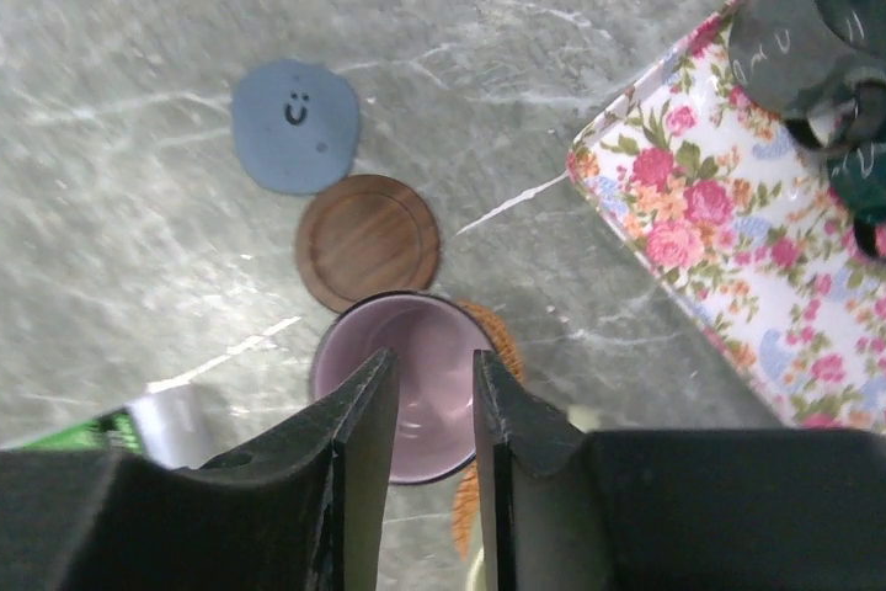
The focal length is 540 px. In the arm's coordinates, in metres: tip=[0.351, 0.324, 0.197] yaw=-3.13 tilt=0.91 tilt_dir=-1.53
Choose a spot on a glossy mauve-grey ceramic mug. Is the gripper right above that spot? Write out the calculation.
Glossy mauve-grey ceramic mug: at (821, 52)
Where the gripper would land: (460, 334)
Error right in the picture ≈ 0.176 m
Error up in the picture ≈ 0.138 m
Picture right, in the arm's axes = (cos(yaw), sin(yaw)) = (cos(-3.13), sin(-3.13)) = (-1.000, -0.012)
Picture up, in the arm's axes = (-sin(yaw), cos(yaw)) = (0.012, -1.000)
Move = error right × picture right + error up × picture up = 0.176 × (-1.000, -0.012) + 0.138 × (0.012, -1.000) = (-0.174, -0.140) m
Target = tip + move = (0.351, 0.324) + (-0.174, -0.140) = (0.177, 0.184) m
Length of the move = √((-0.174)² + (-0.140)²) = 0.223 m
Lined up (within 0.02 m)? 0.223 ≥ 0.02, so no
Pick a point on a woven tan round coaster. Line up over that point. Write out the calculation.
Woven tan round coaster: at (466, 498)
Where the gripper would land: (460, 334)
Error right in the picture ≈ 0.004 m
Error up in the picture ≈ -0.101 m
Picture right, in the arm's axes = (cos(yaw), sin(yaw)) = (cos(-3.13), sin(-3.13)) = (-1.000, -0.012)
Picture up, in the arm's axes = (-sin(yaw), cos(yaw)) = (0.012, -1.000)
Move = error right × picture right + error up × picture up = 0.004 × (-1.000, -0.012) + (-0.101) × (0.012, -1.000) = (-0.005, 0.101) m
Target = tip + move = (0.351, 0.324) + (-0.005, 0.101) = (0.346, 0.425) m
Length of the move = √((-0.005)² + 0.101²) = 0.101 m
Lined up already (within 0.02 m)? 0.101 ≥ 0.02, so no
